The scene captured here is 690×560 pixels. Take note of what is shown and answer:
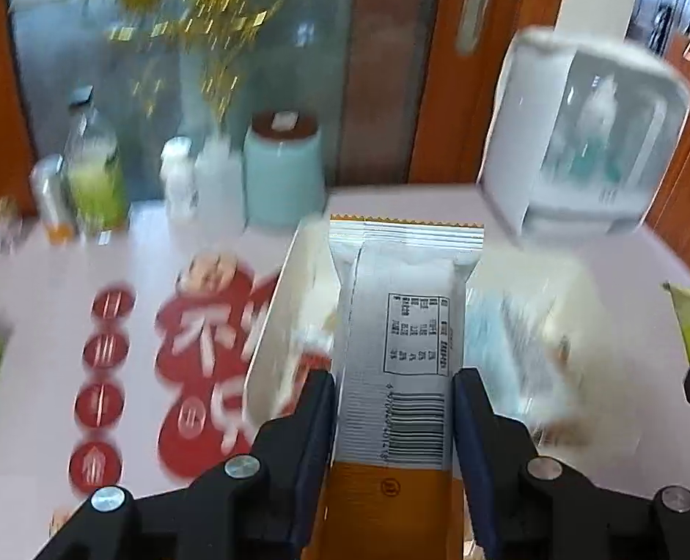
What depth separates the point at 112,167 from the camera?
0.51 meters

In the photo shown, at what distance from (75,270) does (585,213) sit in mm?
686

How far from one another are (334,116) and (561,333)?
44.4 cm

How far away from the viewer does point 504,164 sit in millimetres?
589

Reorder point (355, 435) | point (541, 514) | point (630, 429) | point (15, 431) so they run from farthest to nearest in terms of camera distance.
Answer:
point (15, 431)
point (630, 429)
point (355, 435)
point (541, 514)

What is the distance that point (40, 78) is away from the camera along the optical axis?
477 mm

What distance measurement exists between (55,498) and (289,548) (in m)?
0.37

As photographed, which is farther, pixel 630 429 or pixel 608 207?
pixel 608 207

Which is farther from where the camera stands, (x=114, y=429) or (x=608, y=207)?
(x=608, y=207)

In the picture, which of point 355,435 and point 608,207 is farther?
point 608,207

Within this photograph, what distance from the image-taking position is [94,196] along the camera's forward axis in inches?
19.88

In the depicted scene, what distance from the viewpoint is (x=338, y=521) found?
100mm

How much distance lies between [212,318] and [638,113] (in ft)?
2.00

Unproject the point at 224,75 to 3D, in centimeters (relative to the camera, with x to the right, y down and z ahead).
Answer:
(-16.9, -27.4, 55.2)

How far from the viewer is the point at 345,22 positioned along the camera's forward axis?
546mm

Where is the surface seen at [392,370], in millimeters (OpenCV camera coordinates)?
(12, 24, 117)

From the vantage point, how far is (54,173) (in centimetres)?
48.3

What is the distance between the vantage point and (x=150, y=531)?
68 mm

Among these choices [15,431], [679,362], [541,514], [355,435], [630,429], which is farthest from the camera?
[679,362]

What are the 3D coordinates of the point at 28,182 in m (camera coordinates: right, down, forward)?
(-0.480, -0.140, 0.547)

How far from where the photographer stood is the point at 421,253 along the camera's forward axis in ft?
0.45

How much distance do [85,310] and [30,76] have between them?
34.2 centimetres

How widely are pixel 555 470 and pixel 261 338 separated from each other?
29.3cm
